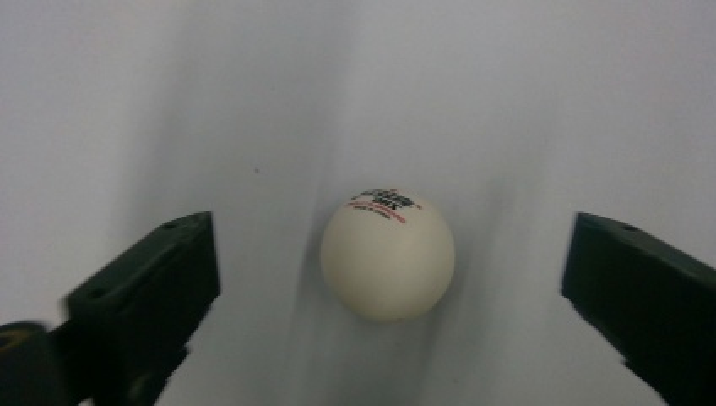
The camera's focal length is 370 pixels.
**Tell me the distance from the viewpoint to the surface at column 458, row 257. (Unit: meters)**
0.133 metres

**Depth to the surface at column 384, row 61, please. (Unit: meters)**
0.134 metres

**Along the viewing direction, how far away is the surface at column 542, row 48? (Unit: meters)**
0.127 metres

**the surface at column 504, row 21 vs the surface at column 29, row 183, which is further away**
The surface at column 29, row 183

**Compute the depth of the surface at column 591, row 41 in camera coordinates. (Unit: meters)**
0.125 metres

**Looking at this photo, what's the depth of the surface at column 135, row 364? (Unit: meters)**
0.060 metres

